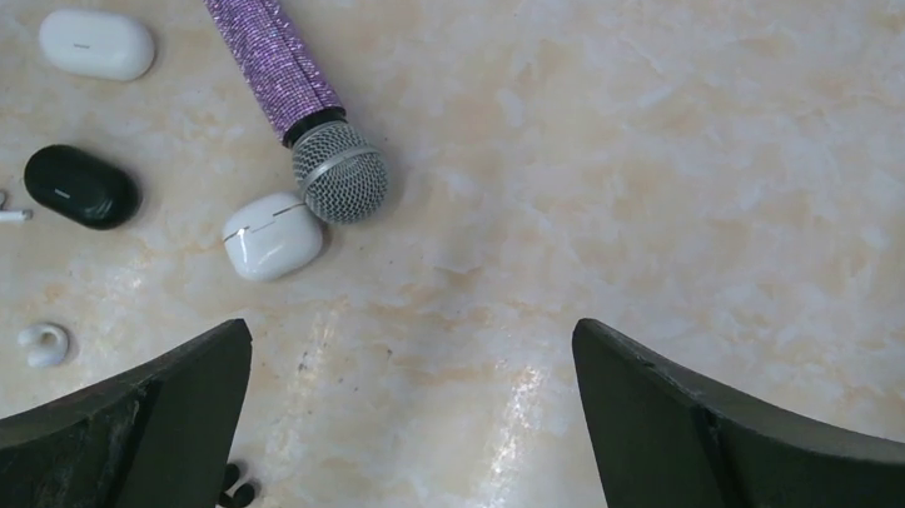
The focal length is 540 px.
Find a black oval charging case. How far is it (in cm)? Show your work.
Position in the image: (73, 182)
Edge pixels: (29, 161), (133, 213)
Span in the image = sqrt((133 - 29)^2 + (213 - 161)^2) = 116 px
Physical span: about 6.6 cm
Distance = focal length * physical span / span in the image = 540 * 6.6 / 116 = 30.7 cm
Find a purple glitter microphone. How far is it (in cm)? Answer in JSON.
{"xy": [338, 165], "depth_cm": 27.8}
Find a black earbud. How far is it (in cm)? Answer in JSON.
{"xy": [239, 501], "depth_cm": 30.2}
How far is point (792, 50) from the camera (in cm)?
33.2
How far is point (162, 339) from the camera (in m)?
0.320
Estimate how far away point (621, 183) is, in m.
0.325
